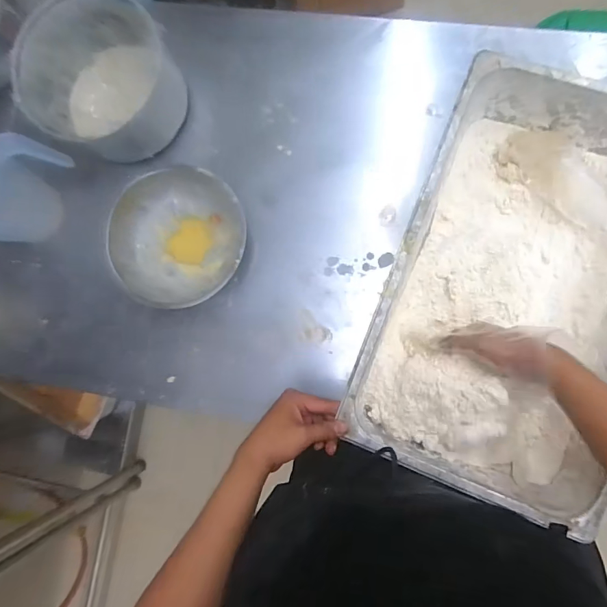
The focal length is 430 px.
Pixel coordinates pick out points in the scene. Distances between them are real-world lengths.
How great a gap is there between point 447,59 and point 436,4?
4.243 ft

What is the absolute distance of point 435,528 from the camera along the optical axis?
1.610 ft

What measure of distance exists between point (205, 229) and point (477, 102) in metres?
0.464

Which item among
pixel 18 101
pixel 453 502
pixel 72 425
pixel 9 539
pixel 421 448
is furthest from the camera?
pixel 72 425

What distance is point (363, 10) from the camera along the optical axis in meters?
1.481

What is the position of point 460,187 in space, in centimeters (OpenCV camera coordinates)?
(24.7, -18.2, 66.0)

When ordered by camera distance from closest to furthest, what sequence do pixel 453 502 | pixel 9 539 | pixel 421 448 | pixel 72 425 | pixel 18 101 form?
pixel 453 502
pixel 421 448
pixel 18 101
pixel 9 539
pixel 72 425

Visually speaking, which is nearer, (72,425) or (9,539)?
(9,539)

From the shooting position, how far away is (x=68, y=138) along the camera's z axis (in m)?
0.682

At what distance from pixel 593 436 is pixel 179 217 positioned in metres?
0.657

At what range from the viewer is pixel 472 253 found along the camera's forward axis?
66.0 centimetres

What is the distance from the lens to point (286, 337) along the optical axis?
70.2cm

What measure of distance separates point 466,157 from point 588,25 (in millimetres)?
653

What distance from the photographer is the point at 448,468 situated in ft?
1.721

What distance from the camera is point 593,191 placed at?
0.576 metres

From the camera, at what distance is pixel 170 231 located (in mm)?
731

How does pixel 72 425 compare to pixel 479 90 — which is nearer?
pixel 479 90

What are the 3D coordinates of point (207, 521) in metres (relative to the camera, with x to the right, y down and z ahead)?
(-0.101, 0.233, 0.471)

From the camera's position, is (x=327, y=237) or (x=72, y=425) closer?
(x=327, y=237)

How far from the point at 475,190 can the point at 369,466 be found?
17.35 inches

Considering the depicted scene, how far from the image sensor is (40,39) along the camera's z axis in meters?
0.685

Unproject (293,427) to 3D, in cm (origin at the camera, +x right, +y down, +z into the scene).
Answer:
(-1.1, 14.5, 50.7)

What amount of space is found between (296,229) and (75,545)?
64.00 inches
